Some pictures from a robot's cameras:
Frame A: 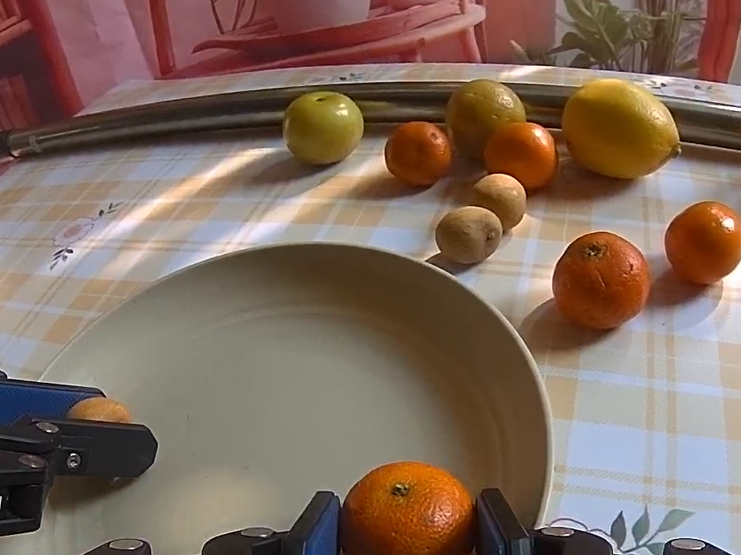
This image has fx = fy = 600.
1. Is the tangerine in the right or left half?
Right
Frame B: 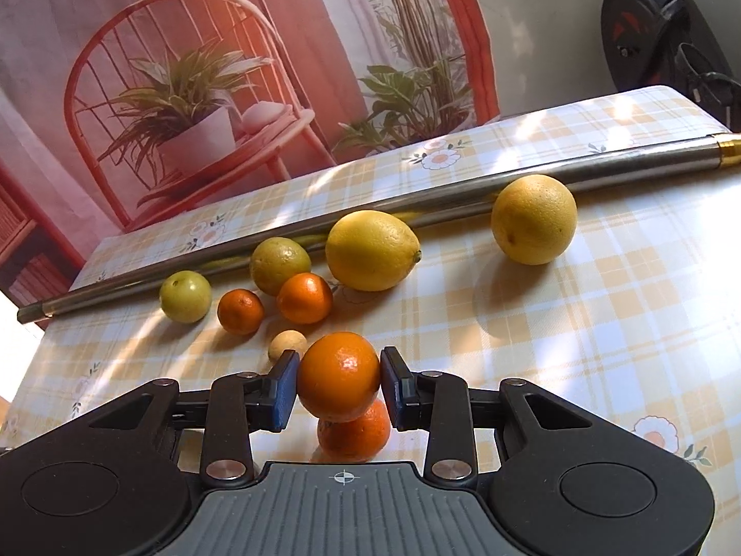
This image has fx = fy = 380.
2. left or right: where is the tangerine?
Left
